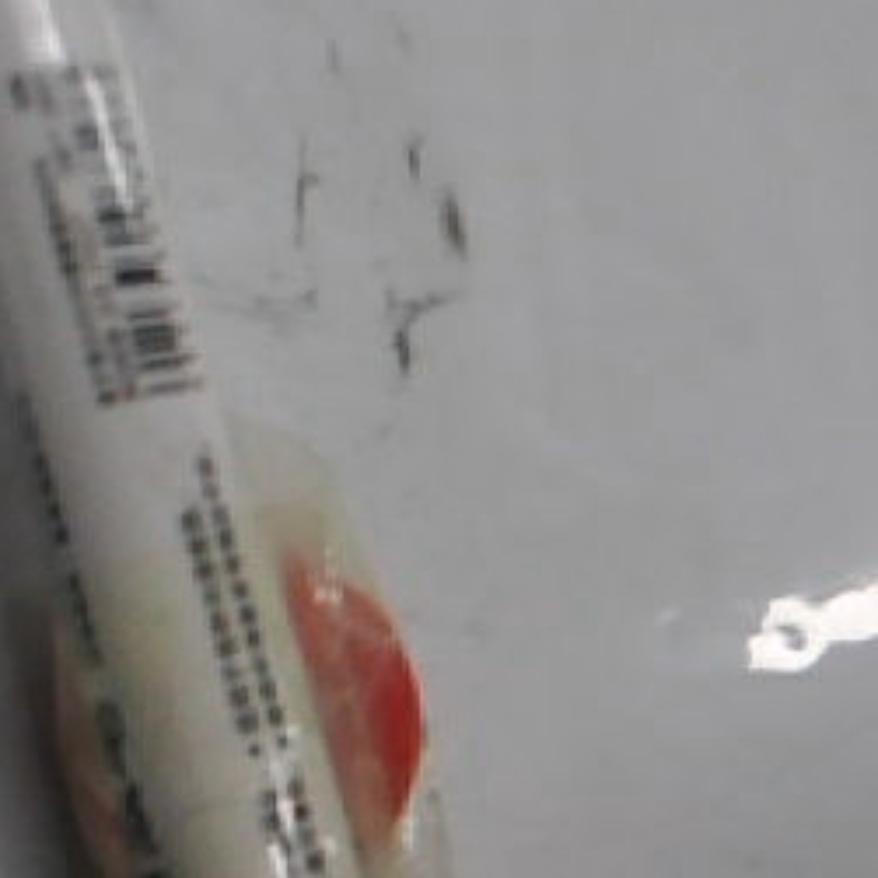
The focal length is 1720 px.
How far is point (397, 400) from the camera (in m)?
0.161
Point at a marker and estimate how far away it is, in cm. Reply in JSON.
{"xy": [187, 606], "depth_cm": 12.7}
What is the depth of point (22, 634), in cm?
14.5
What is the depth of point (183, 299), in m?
0.131
